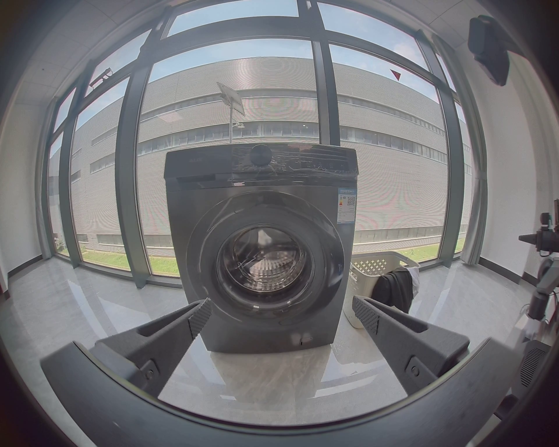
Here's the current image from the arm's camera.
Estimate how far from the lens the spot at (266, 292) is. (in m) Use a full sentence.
In this image, the depth of the spot at (266, 292) is roughly 0.554 m.
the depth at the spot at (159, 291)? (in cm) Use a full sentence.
From the viewpoint of this photo, the spot at (159, 291) is 93.5 cm away.
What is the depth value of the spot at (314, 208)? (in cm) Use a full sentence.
Relative to the camera, the spot at (314, 208) sits at a depth of 39.2 cm.
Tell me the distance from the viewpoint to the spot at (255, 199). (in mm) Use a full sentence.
In this image, the depth of the spot at (255, 199) is roughly 386 mm.
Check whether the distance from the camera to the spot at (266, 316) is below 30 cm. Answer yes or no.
No.
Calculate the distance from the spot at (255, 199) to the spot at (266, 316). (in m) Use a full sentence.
From the spot at (255, 199) to the spot at (266, 316) it is 0.419 m.
